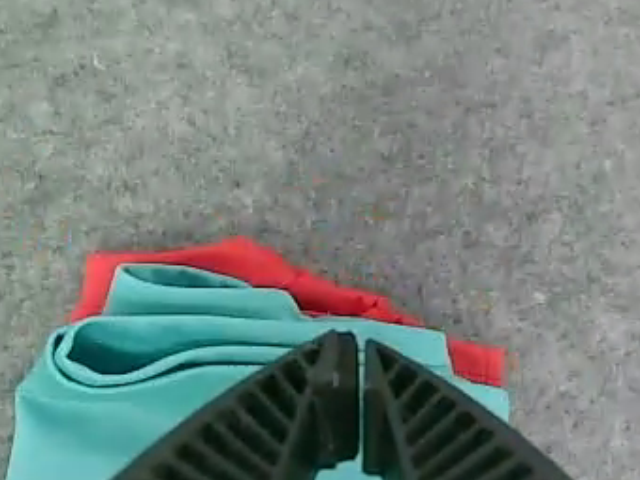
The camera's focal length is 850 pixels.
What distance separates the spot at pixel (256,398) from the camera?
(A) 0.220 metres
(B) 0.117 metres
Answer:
B
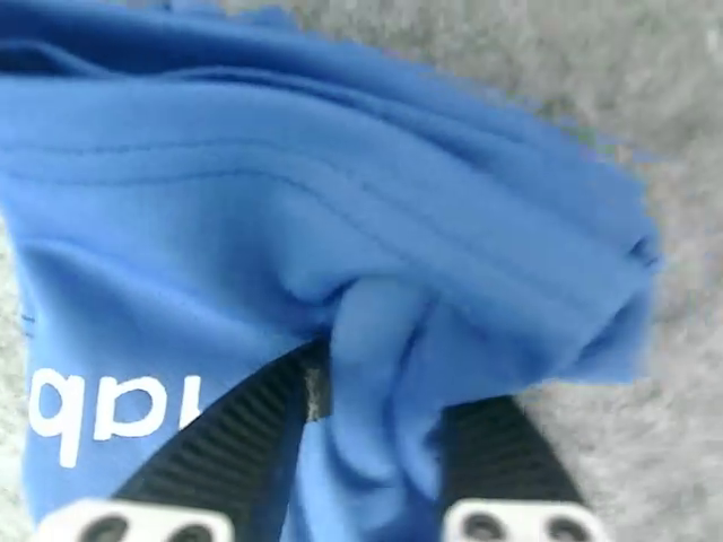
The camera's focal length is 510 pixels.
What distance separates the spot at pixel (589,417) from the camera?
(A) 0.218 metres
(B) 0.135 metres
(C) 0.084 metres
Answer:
B
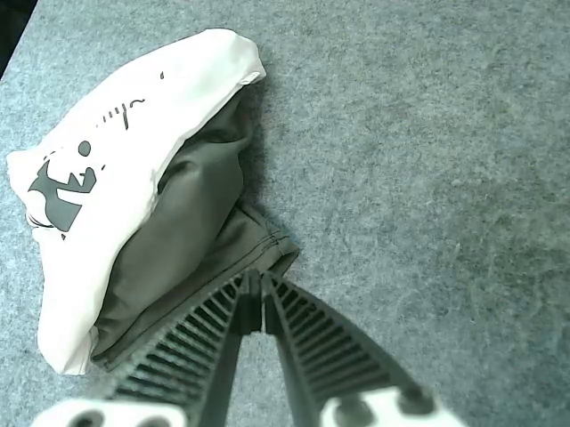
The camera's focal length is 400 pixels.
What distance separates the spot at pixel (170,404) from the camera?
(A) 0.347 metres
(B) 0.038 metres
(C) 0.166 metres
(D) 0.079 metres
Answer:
D
